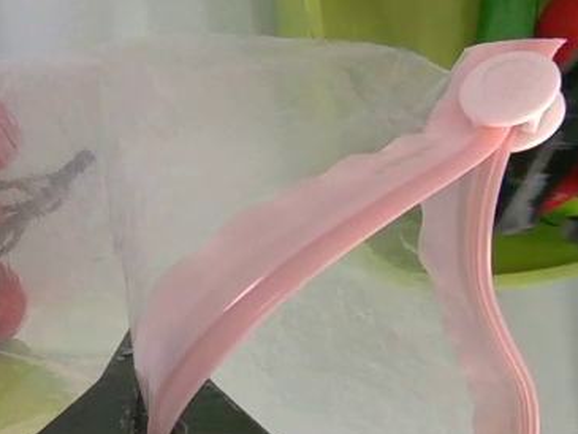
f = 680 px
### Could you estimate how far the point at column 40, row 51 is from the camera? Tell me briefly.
36.0 cm from the camera.

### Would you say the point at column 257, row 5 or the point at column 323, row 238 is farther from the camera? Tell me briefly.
Looks like the point at column 257, row 5.

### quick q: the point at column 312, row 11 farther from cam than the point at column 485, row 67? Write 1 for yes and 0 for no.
1

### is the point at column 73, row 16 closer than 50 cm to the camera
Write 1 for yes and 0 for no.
1

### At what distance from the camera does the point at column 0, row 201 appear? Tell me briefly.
33.7 cm from the camera.

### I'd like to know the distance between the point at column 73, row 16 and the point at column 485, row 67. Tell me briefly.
Around 29.7 cm, point to point.

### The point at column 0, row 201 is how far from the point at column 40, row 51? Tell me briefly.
Close to 8.7 cm.

